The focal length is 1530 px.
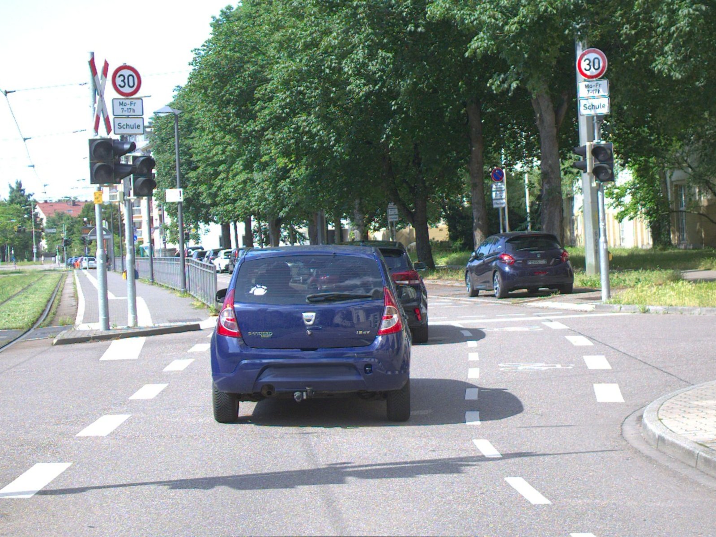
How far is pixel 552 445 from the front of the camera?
38.3 ft

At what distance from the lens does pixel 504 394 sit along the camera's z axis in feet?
50.5

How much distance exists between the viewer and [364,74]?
4222 cm

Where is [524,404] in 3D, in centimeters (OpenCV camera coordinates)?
(158, 128, 1457)

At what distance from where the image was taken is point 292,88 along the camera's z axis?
48382 millimetres

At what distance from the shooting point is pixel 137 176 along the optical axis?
25412 mm

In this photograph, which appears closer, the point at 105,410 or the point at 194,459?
the point at 194,459

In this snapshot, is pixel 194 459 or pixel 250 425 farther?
pixel 250 425

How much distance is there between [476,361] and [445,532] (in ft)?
34.7

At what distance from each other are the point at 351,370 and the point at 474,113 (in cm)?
3853

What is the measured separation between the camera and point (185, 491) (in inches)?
379

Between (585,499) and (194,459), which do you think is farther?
(194,459)

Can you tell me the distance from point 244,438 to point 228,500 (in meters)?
2.96

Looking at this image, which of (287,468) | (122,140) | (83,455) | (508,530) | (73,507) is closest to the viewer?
(508,530)

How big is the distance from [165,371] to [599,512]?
10097 millimetres

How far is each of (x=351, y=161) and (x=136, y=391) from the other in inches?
1475

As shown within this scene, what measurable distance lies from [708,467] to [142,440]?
4442mm

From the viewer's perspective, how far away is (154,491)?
380 inches

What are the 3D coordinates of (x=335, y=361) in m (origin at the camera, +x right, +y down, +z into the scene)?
(-0.18, 0.75, 12.46)

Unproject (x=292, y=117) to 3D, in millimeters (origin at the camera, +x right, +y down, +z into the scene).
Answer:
(-2262, -5172, 52979)

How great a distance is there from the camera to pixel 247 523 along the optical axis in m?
8.62

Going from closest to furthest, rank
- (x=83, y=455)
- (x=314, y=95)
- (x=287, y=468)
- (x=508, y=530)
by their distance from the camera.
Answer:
(x=508, y=530) < (x=287, y=468) < (x=83, y=455) < (x=314, y=95)

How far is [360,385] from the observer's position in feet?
41.4
